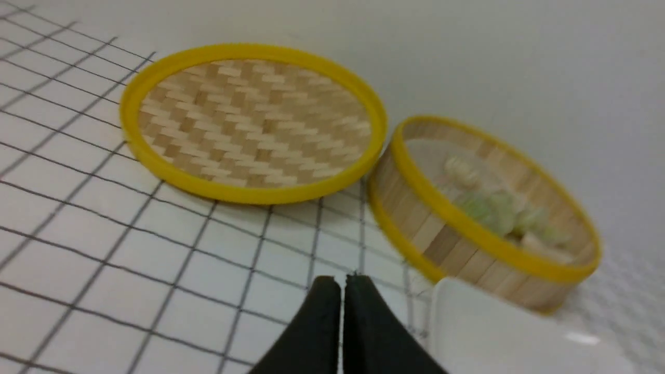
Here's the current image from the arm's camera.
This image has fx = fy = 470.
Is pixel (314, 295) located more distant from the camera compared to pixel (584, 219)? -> no
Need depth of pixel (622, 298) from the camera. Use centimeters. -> 62.7 cm
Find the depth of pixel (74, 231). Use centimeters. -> 31.5 cm
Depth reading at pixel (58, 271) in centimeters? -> 28.7 cm
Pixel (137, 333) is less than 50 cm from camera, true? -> yes
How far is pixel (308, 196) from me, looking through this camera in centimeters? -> 39.7 cm
